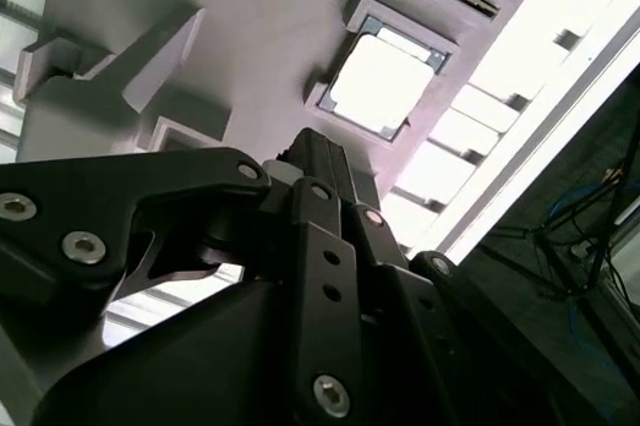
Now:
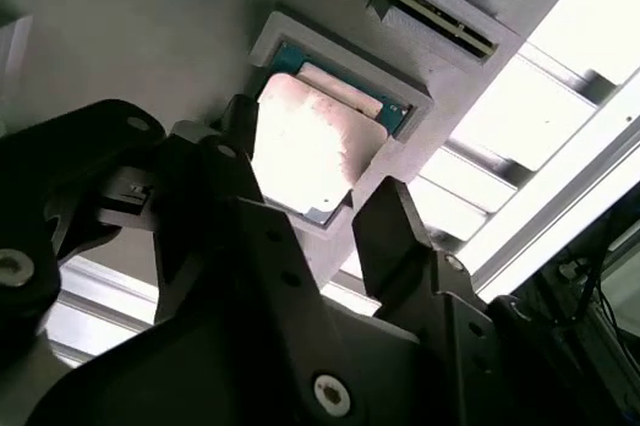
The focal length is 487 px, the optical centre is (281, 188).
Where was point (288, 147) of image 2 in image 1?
[370, 83]
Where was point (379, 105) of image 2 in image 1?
[428, 53]
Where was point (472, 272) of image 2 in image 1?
[491, 179]
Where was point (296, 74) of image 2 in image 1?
[376, 35]
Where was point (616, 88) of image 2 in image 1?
[580, 38]
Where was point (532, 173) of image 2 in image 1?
[529, 101]
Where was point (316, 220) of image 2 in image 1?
[385, 137]
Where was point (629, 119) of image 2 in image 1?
[590, 59]
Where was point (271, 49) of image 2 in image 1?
[361, 20]
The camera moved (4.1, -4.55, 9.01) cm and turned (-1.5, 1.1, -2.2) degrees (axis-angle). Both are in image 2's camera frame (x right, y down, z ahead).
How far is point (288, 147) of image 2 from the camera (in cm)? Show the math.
In image 1: (370, 83)
Lens distortion: small
With the camera's turn undone = (370, 83) rotated by (1.5, -1.1, 2.2) degrees = (365, 73)
Parallax in x = 365 − 288 = 77 px
Pixels from centre = 365 − 281 = 84 px
Depth = (focal length × move right − pixels from centre × move ahead) ÷ parallax = (487 × 4.1 − 84 × 9.01) ÷ 77 = (1996.7 − 756.84) ÷ 77 = 1239.86 ÷ 77 = 16.1 cm
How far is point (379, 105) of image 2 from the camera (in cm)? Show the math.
In image 1: (428, 53)
Lens distortion: small
With the camera's turn undone = (428, 53) rotated by (1.5, -1.1, 2.2) degrees = (424, 46)
Parallax in y = 46 − 105 = -59 px
Pixels from centre = 46 − 188 = -142 px
Depth = (focal length × move down − pixels from centre × move ahead) ÷ parallax = (487 × (-4.55) − (-142) × 9.01) ÷ (-59) = (-2215.85 − (-1279.42)) ÷ (-59) = -936.43 ÷ (-59) = 15.9 cm
